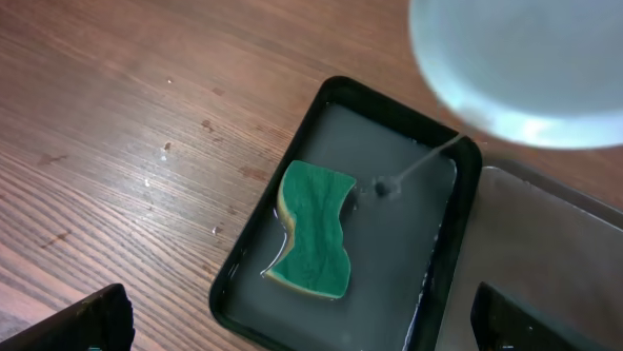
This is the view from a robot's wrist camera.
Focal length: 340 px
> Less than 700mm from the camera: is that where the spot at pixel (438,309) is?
Yep
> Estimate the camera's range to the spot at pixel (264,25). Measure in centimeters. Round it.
Approx. 43cm
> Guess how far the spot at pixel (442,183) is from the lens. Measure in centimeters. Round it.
Approx. 38cm
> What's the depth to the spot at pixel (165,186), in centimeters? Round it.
Approx. 32cm
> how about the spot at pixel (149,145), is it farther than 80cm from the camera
Nope
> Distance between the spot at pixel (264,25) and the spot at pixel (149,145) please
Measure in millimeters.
Approx. 209mm
